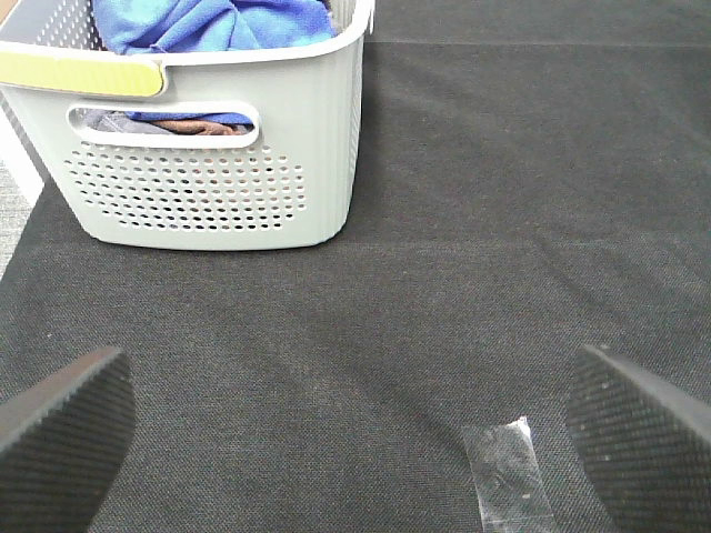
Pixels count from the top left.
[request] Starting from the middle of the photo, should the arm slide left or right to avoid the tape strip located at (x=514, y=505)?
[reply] left
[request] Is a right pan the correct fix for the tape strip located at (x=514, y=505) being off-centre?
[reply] yes
